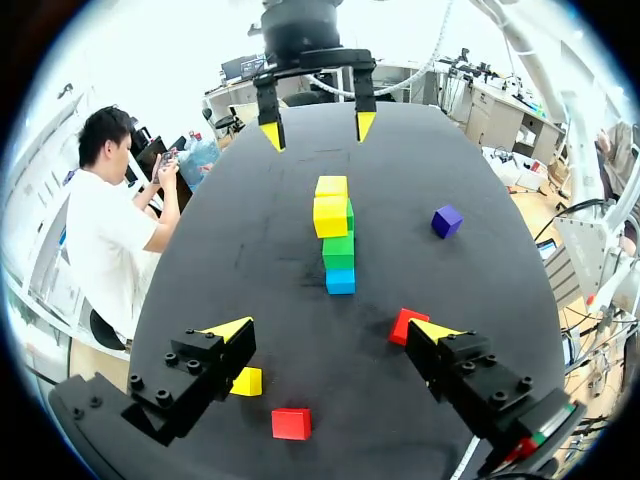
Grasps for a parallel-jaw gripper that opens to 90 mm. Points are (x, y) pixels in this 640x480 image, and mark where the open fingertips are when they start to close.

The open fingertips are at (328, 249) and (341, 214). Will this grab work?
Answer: No

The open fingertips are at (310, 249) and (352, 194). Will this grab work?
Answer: Yes

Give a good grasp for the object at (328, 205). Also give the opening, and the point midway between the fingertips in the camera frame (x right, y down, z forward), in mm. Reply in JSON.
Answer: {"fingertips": [[308, 230], [363, 227]], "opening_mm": 58, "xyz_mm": [6, -17, 220]}

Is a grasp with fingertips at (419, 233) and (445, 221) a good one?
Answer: No

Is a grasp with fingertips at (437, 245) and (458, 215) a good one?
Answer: Yes

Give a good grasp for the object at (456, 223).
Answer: [[431, 217], [450, 238]]

